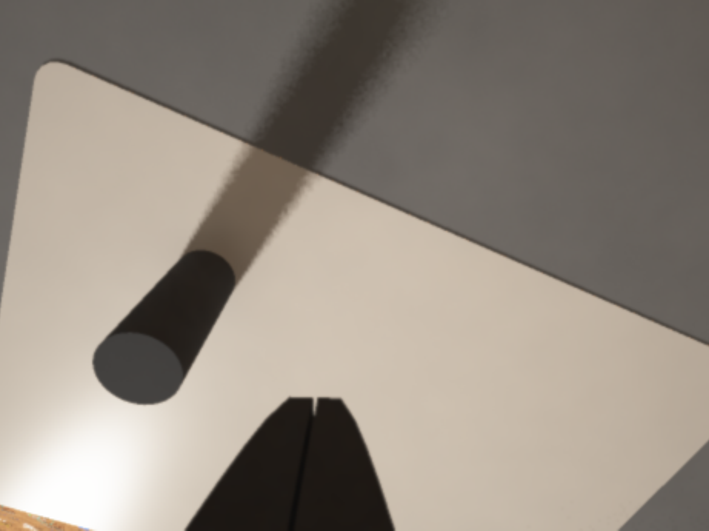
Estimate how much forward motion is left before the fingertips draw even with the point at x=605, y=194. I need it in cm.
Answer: 10.9 centimeters
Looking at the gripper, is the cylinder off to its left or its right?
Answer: Left
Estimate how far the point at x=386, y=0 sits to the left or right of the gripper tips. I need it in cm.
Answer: Right: 1.9 centimeters
